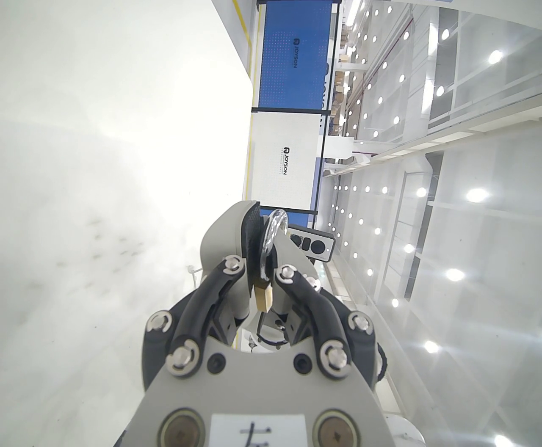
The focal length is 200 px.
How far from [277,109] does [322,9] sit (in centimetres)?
141.1

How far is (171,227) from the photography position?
28.5 cm

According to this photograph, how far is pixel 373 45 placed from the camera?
5463 millimetres

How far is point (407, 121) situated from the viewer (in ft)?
16.314

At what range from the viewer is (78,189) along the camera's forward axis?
0.485 feet

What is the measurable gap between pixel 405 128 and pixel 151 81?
6561 millimetres

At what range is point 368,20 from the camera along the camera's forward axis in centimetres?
548.6

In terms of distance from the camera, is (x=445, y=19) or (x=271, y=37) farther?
(x=445, y=19)

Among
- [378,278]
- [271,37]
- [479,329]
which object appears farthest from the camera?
[378,278]

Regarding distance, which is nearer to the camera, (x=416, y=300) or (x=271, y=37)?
(x=271, y=37)

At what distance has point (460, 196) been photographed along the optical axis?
12.977ft

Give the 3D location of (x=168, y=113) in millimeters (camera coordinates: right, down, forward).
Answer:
(-113, -132, 237)

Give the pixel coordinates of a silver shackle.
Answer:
[271,237]

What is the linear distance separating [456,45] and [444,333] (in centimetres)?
603.1

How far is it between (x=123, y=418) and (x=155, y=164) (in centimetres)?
32.2

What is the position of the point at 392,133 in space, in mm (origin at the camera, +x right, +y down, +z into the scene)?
(3648, -2562, 5557)

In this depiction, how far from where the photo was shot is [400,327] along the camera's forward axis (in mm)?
4925

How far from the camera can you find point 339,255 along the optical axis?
7.351 metres
